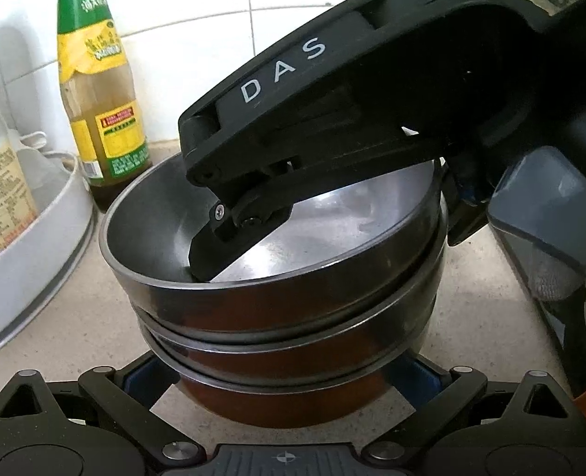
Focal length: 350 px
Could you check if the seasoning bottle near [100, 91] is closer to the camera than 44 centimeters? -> yep
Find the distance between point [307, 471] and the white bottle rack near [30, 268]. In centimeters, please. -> 22.8 centimeters
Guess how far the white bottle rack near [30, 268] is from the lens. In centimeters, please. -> 18.8 centimeters
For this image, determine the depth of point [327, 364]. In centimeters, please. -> 9.0 centimeters
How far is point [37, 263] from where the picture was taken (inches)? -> 7.7 inches
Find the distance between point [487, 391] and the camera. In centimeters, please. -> 7.9 centimeters
